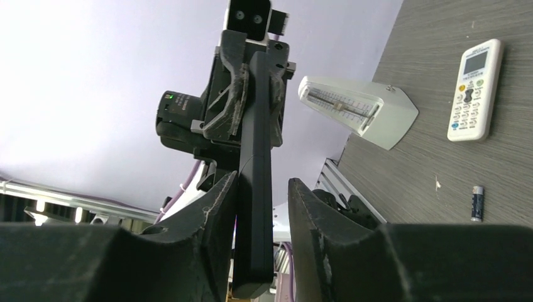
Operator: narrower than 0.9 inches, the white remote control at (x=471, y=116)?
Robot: no
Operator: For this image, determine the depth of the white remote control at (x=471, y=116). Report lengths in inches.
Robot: roughly 13.3 inches
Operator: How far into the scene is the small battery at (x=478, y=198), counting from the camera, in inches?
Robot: roughly 12.6 inches
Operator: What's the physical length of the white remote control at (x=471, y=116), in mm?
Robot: roughly 130 millimetres
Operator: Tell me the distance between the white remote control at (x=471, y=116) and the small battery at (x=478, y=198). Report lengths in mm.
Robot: roughly 102 millimetres
